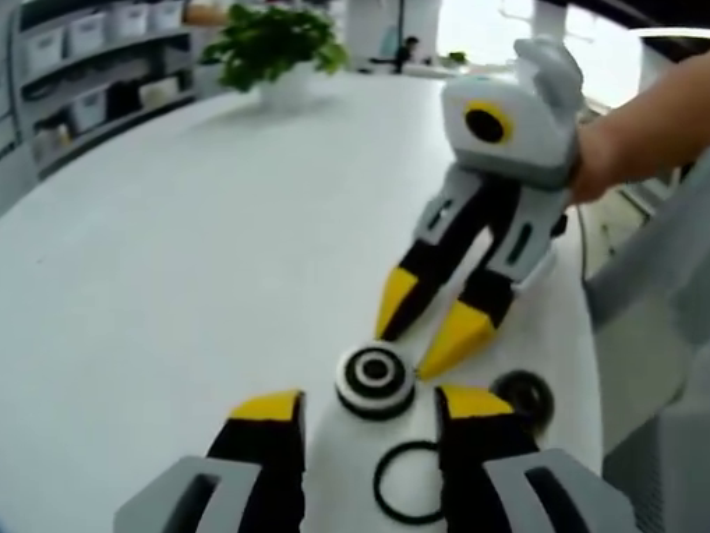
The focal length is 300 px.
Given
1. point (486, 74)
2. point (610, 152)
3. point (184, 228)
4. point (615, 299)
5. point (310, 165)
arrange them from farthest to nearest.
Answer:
point (310, 165) → point (184, 228) → point (615, 299) → point (610, 152) → point (486, 74)

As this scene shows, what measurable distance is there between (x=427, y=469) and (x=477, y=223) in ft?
0.50

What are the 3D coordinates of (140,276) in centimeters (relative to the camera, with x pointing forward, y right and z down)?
(21.7, -19.4, 1.2)

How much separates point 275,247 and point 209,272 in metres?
0.06

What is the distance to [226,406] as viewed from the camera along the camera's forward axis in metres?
0.14

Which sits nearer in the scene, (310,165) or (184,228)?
(184,228)

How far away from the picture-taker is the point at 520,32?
9.948 ft

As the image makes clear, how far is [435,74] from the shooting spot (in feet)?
8.88

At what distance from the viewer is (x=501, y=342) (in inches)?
6.98

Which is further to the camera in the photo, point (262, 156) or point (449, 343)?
point (262, 156)

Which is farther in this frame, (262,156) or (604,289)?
(262,156)

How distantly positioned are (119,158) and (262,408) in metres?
0.71

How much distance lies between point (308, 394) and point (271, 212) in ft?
0.65

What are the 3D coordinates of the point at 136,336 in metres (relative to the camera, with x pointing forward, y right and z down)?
(0.170, -0.161, 0.053)

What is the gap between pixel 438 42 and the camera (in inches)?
141.32

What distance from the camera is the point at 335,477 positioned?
0.388 feet

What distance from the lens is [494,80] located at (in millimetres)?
112

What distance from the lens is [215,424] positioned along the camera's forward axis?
134 millimetres

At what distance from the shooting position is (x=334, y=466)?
12.3cm

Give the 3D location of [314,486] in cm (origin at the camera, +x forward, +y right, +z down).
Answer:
(11.4, -2.0, 10.7)

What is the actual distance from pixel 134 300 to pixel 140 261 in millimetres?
54

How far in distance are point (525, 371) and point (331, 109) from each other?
0.71 m

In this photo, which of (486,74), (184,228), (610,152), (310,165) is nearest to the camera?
(486,74)
